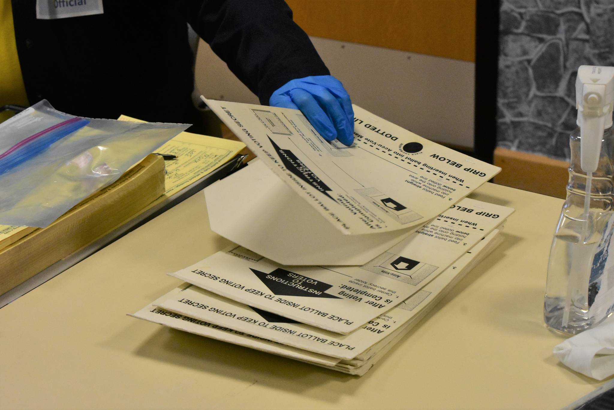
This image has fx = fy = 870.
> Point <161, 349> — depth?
842 millimeters
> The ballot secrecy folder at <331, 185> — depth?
879 millimeters
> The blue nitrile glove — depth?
1097 millimeters
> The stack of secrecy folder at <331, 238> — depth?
927 millimeters
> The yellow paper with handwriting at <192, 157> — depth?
1174 millimeters
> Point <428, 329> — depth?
846 millimeters
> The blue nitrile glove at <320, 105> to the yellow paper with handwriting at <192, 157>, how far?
198 millimeters
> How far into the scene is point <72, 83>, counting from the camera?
1443 millimeters
